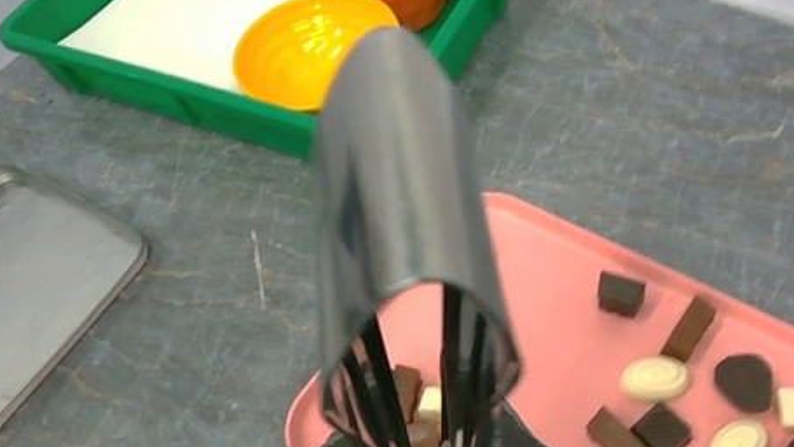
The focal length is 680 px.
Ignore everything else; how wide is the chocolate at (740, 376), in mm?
Around 30 mm.
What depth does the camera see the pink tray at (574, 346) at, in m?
Around 0.408 m.
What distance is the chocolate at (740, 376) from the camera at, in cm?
Around 37.1 cm.
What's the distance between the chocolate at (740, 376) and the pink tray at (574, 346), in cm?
Around 9.3 cm.
